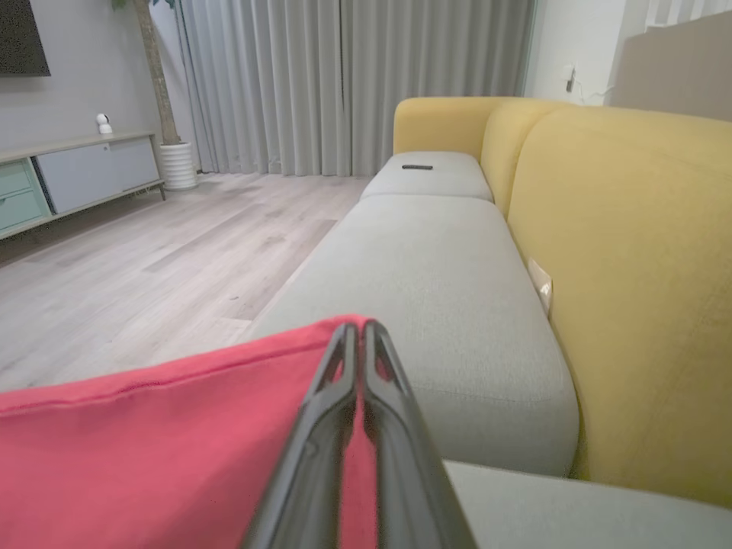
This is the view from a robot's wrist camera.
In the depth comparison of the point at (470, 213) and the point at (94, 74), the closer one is the point at (470, 213).
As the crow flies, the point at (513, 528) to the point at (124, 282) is 179.8 cm.
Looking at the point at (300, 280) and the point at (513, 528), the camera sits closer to the point at (513, 528).
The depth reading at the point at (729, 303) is 36.0 cm.
